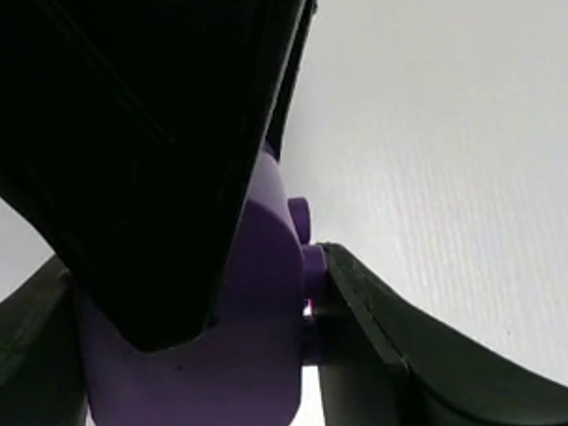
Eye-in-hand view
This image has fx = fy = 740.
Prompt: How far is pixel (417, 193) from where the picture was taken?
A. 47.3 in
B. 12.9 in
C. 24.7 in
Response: B

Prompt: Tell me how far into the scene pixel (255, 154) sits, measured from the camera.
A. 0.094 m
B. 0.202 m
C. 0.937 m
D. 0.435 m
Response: A

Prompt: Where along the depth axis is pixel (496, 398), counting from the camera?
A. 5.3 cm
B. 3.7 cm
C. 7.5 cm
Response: C

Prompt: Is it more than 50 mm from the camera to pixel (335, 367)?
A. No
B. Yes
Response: B

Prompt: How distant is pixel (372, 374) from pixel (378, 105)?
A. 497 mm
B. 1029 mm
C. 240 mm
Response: C

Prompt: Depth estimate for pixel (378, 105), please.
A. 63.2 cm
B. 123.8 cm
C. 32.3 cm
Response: C

